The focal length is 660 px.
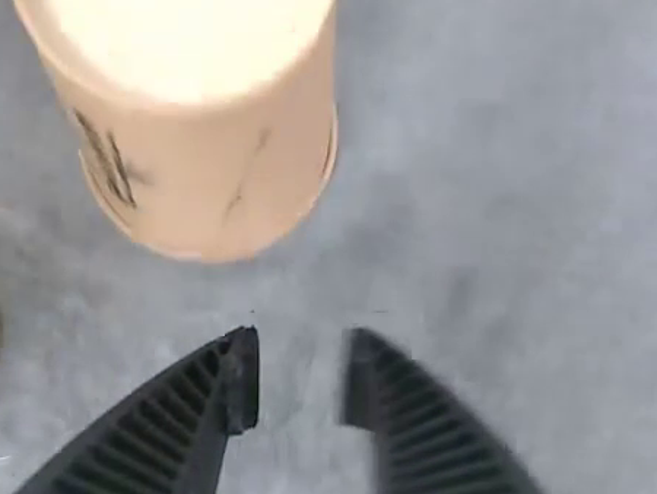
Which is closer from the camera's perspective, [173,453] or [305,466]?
[173,453]

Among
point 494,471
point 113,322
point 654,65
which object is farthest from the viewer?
point 654,65

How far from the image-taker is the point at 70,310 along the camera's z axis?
0.609 feet

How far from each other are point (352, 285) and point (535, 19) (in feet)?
0.338

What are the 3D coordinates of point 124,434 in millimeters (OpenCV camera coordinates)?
(-30, 28, 98)

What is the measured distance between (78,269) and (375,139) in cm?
9.6

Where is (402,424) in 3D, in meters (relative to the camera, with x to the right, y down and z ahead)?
(0.011, 0.028, 0.103)

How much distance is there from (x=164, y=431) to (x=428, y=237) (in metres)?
0.117

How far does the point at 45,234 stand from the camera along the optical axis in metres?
0.187

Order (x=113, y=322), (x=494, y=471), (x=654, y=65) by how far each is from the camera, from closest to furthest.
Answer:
1. (x=494, y=471)
2. (x=113, y=322)
3. (x=654, y=65)

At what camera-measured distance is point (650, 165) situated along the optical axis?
20.9cm

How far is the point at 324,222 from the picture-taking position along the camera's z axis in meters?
0.196

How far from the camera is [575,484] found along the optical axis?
7.68 inches

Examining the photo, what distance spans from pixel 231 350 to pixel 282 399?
0.070m

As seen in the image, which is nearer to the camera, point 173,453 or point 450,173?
point 173,453

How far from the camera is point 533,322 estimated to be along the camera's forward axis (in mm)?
200

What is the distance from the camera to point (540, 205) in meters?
0.204

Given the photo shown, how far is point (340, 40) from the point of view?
203 millimetres

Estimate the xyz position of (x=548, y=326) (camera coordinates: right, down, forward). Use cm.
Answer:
(6.6, 2.4, 20.0)

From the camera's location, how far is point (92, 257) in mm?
188

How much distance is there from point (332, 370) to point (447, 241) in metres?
0.052

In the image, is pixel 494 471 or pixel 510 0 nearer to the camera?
pixel 494 471

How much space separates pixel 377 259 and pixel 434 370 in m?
0.037
